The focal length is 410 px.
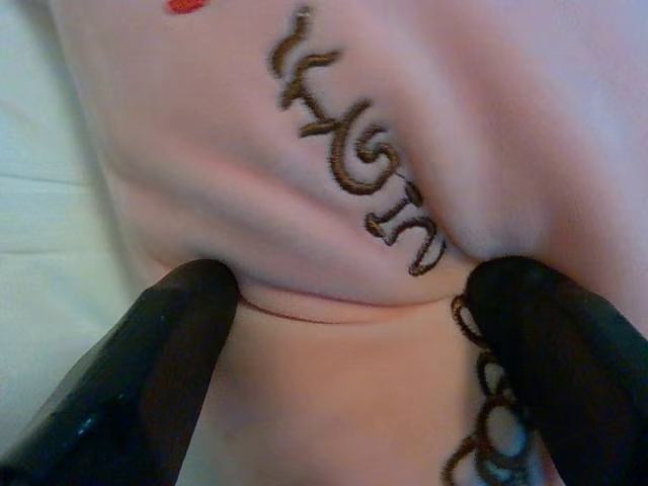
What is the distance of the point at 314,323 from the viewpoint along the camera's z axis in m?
0.094

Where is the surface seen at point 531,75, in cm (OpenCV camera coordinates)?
(3.7, -3.1, 7.6)

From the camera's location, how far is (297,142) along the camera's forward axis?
82mm

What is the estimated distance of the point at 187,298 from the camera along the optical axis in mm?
77

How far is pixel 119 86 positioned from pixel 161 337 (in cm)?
5.9

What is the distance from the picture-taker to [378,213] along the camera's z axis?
3.47 inches

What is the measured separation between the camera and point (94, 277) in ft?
0.433

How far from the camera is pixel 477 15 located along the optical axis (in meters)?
0.076

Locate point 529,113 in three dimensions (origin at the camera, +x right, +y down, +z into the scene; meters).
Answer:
(0.038, -0.024, 0.077)

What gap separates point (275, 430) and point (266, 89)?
0.240 feet

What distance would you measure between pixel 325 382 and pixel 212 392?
0.091ft

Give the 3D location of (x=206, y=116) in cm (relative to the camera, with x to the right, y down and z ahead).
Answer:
(-2.5, -2.6, 8.4)

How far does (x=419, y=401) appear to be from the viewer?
0.091 m

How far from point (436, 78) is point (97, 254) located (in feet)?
0.378

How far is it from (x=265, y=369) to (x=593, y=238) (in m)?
0.073

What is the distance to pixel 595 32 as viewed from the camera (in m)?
0.077

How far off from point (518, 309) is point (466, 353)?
1.7cm

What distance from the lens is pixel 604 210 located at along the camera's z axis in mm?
77
